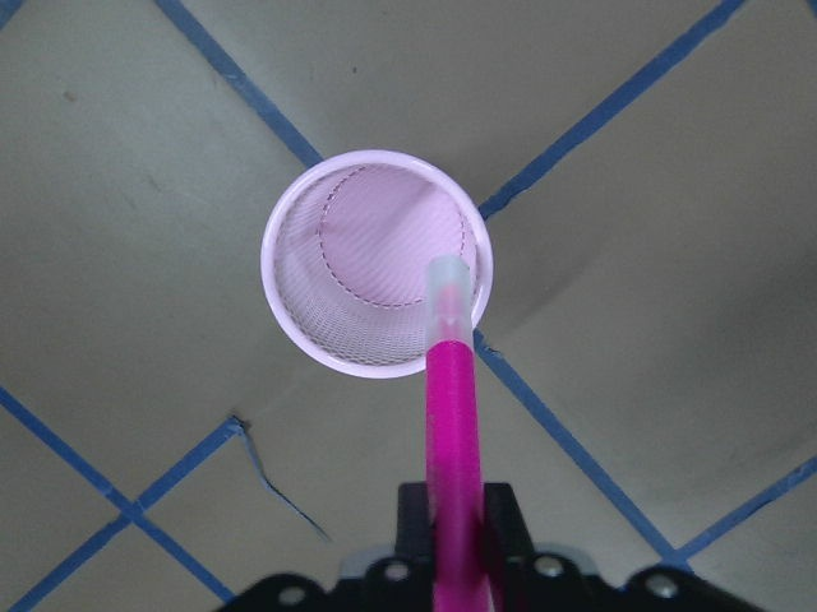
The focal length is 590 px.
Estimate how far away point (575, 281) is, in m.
0.328
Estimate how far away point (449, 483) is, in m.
0.159
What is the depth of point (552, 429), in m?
0.352
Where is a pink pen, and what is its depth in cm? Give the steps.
Location: (452, 432)
Edge pixels: (426, 435), (477, 432)
Apparent size = sqrt((477 - 426)**2 + (435 - 432)**2) = 51 px
Actual size ~ 1.5 cm
Distance from the camera = focal length * actual size / apparent size = 590 * 1.5 / 51 = 17.4 cm
